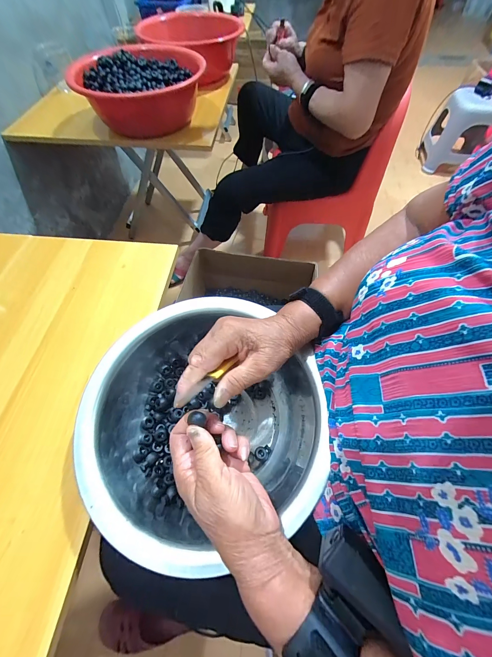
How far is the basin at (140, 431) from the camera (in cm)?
33.6
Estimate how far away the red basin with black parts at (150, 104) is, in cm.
69.1
